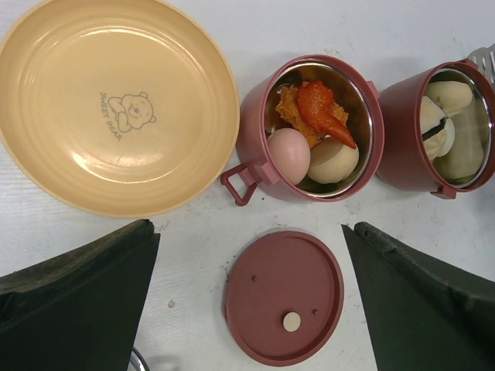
[INFO] TCP to the pinkish egg at pixel x=287, y=142 along tool axis: 17 centimetres
[INFO] jaw tips to the white egg at pixel x=335, y=158 forward along the approach axis: 16 centimetres
[INFO] the maroon lid forward distance from tips along the approach axis: 8 centimetres
